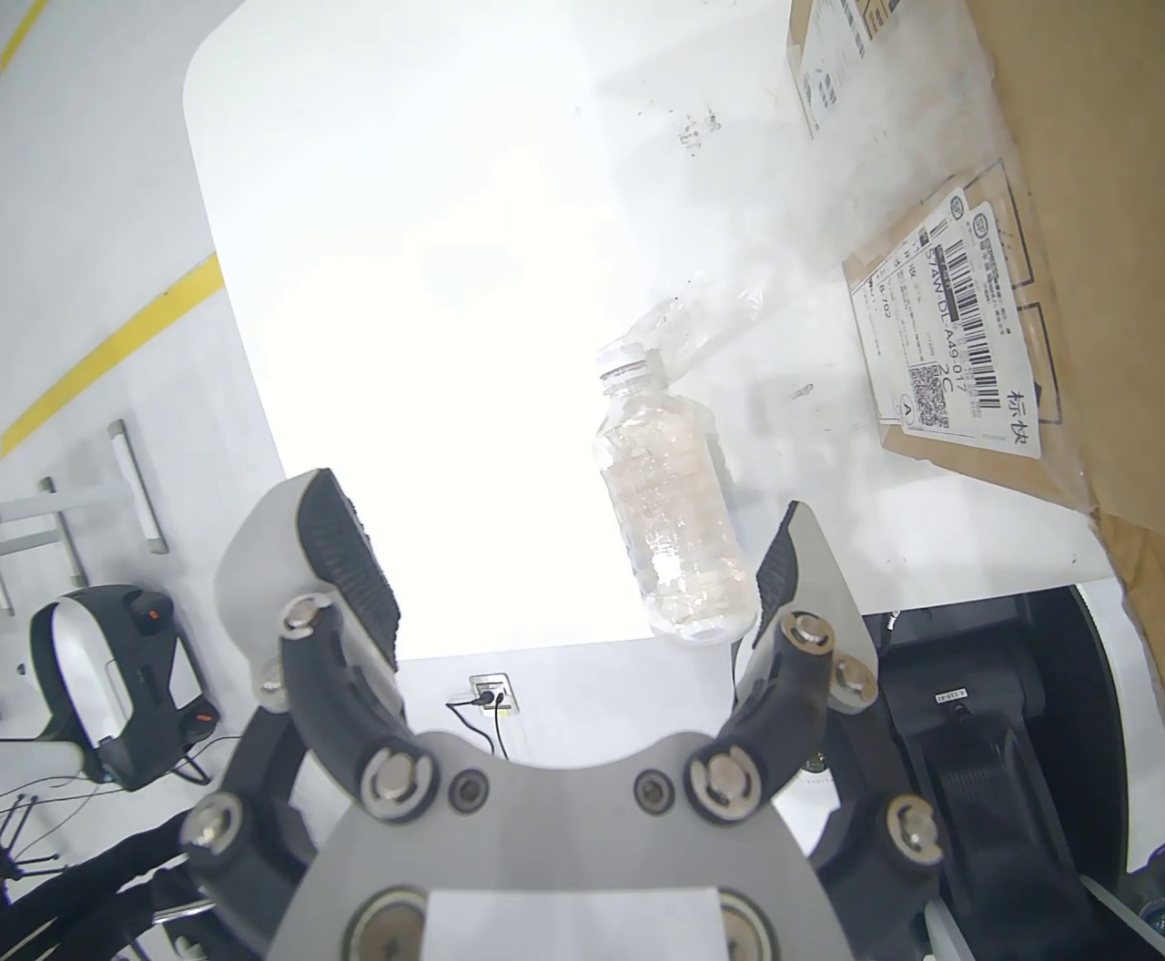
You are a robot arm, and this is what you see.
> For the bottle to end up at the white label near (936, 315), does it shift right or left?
right
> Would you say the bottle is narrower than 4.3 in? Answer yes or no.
Yes.
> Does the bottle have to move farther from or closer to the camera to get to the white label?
closer
